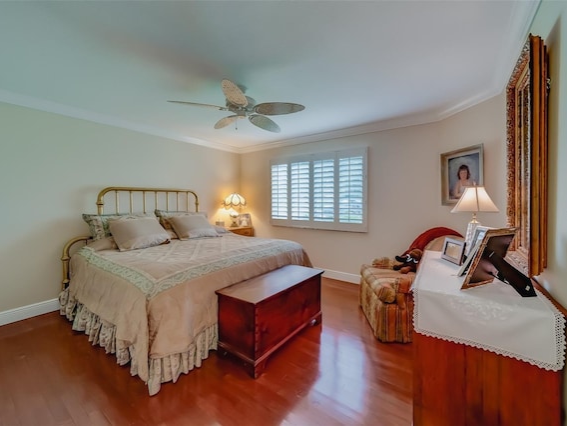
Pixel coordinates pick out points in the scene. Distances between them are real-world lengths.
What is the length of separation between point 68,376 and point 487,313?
8.98 ft

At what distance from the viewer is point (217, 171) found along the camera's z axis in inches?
190

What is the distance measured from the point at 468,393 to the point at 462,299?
42cm

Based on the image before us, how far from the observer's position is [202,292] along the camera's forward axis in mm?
1967

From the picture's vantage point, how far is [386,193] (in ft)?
11.7

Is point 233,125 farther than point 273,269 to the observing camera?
Yes

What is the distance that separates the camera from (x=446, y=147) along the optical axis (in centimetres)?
304

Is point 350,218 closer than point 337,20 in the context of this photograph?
No

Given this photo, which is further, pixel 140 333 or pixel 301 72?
pixel 301 72

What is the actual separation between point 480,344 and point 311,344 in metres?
1.51

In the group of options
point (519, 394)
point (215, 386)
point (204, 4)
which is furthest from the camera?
point (215, 386)

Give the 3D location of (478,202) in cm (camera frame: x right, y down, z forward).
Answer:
(151, -8, 189)

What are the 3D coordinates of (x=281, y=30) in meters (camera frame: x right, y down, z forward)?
(-0.02, -1.23, 1.67)

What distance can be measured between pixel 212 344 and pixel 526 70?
2.83 meters

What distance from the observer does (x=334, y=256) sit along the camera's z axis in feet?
13.5

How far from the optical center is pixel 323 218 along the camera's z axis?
4.15m

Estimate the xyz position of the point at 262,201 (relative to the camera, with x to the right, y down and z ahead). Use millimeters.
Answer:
(-428, -232, 5006)

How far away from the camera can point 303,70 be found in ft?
7.11

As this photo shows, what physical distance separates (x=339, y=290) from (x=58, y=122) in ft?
13.8

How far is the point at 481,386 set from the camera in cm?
107

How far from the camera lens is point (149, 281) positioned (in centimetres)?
182

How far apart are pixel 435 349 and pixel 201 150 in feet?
14.5

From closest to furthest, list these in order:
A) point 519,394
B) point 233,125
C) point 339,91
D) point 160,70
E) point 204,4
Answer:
point 519,394 → point 204,4 → point 160,70 → point 339,91 → point 233,125
